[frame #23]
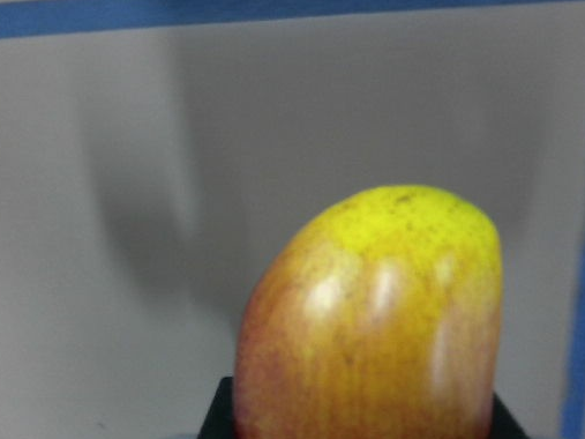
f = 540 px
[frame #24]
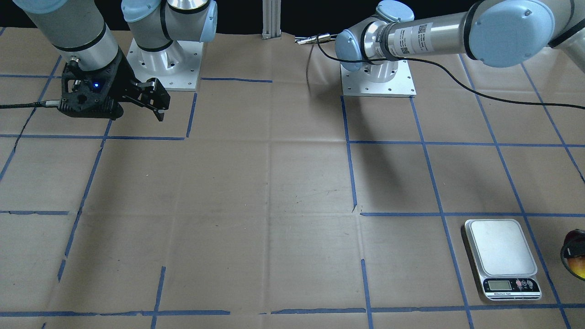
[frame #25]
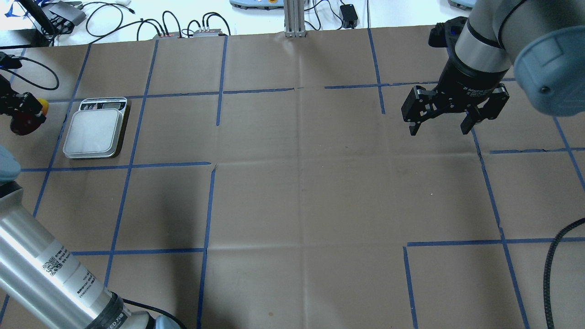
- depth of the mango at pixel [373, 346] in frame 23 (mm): 115
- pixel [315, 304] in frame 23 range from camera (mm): 118
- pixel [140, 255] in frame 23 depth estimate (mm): 185
